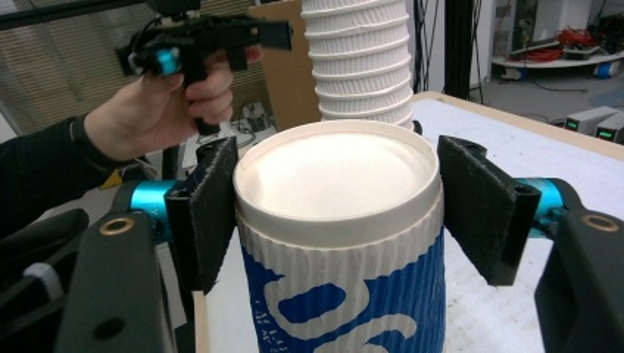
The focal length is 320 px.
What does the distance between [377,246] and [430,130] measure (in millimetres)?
526

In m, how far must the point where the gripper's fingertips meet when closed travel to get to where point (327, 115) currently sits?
0.156

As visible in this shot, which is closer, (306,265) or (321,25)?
(306,265)

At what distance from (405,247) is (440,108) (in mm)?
624

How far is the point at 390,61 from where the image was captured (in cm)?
22.7

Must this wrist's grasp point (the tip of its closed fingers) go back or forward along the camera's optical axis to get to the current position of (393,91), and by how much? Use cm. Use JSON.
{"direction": "forward", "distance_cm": 12.3}

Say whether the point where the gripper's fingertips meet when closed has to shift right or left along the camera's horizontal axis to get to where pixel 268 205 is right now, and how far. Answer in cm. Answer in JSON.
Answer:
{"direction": "left", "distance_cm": 2.0}

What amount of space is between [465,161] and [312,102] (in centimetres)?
192.3

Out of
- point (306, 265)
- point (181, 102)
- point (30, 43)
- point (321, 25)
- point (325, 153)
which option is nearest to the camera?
point (306, 265)

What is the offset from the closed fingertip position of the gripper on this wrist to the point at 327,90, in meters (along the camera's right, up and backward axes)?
(0.003, 0.072, -0.133)

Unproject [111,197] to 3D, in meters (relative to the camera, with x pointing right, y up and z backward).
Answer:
(-1.293, -0.142, -2.046)

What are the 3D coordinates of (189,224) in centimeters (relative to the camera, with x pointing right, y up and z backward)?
(-2.8, -1.1, -7.3)

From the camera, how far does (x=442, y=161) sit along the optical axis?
0.342 feet

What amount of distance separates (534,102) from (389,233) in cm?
257.3

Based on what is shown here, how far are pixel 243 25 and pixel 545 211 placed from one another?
0.896ft

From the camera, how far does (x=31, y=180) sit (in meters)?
0.328

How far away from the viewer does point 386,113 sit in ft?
0.792

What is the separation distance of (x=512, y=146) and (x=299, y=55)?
1565 millimetres

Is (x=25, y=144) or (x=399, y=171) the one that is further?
(x=25, y=144)

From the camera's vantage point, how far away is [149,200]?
8.3cm

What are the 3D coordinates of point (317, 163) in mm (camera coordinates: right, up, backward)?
(2, 4, -101)

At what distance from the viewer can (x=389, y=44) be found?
0.221m

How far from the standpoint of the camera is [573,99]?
2045 mm

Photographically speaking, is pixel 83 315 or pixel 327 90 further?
pixel 327 90

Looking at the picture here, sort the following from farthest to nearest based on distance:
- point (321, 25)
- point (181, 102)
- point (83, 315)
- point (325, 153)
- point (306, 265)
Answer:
point (181, 102) → point (321, 25) → point (325, 153) → point (306, 265) → point (83, 315)

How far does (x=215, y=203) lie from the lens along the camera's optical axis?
86 millimetres

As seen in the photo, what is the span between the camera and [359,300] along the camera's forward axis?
8.2cm
